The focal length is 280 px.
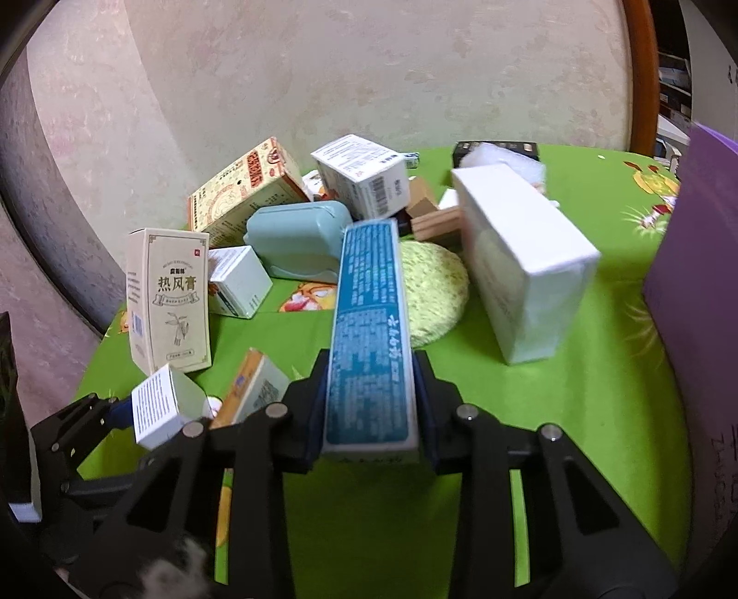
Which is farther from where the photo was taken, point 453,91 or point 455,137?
point 455,137

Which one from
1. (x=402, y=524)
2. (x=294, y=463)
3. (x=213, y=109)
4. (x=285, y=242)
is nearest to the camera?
(x=294, y=463)

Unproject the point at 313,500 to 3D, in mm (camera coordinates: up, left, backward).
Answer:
(-99, 28, -105)

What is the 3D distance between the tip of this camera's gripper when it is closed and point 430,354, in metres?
0.033

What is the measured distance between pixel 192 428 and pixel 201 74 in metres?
0.493

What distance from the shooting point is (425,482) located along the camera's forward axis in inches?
3.99

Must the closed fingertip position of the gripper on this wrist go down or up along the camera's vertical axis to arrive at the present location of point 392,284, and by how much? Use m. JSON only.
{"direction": "up", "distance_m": 0.039}

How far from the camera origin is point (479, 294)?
0.156m

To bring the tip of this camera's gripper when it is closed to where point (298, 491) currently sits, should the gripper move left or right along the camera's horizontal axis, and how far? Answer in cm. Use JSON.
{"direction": "left", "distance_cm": 3.7}

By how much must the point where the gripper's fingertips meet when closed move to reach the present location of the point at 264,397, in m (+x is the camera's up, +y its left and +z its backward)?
(-0.019, 0.056, -0.002)

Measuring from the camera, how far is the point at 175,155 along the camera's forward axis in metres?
0.389

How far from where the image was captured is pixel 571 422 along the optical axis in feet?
0.320

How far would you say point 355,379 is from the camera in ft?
0.320

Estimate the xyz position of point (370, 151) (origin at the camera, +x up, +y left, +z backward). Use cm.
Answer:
(9.5, 0.2, -18.0)

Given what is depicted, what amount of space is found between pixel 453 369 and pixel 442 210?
0.109 metres

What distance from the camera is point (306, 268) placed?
199 millimetres

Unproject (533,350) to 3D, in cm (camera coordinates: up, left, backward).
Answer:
(-2.8, -7.4, -11.5)

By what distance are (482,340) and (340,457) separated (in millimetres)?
96

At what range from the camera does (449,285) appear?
155mm

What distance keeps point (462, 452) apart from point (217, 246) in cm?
23.4

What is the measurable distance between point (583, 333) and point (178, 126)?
610 mm

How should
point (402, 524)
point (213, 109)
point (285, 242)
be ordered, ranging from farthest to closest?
point (213, 109), point (285, 242), point (402, 524)

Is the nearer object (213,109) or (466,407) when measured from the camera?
(466,407)

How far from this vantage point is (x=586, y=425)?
3.69 inches

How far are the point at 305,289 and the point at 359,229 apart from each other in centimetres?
7.1

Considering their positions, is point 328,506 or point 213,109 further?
point 213,109

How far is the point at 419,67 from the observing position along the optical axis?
278 millimetres
